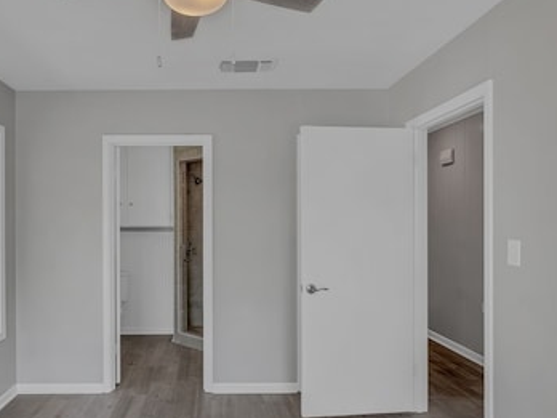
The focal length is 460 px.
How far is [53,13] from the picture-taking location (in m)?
2.32

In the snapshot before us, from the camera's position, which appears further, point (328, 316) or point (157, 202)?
point (157, 202)

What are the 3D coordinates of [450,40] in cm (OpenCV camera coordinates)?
(100, -99, 303)

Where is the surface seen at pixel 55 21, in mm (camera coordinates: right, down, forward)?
(-1214, -1010, 2408)

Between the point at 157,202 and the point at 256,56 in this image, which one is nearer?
the point at 256,56

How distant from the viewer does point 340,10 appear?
8.33 feet

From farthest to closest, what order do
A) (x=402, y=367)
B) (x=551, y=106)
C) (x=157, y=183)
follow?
(x=157, y=183)
(x=402, y=367)
(x=551, y=106)

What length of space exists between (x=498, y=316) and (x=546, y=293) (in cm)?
37

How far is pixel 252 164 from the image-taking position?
381 centimetres

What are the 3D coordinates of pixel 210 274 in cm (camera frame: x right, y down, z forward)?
(-57, 54, 369)

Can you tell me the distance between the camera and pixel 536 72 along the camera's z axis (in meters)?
2.30

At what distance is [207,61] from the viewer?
314 cm

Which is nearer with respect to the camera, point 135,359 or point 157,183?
point 135,359

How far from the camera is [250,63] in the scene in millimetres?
3186

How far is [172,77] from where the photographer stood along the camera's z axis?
11.3ft

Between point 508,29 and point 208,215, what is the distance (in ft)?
7.39

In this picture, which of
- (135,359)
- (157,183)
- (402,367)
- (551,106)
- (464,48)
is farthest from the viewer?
(157,183)

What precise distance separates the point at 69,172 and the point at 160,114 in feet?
2.90

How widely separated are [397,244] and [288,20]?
1.73m

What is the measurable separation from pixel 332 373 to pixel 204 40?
7.81 ft

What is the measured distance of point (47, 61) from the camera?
117 inches

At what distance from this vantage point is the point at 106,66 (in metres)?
3.12

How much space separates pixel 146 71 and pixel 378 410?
2952 millimetres
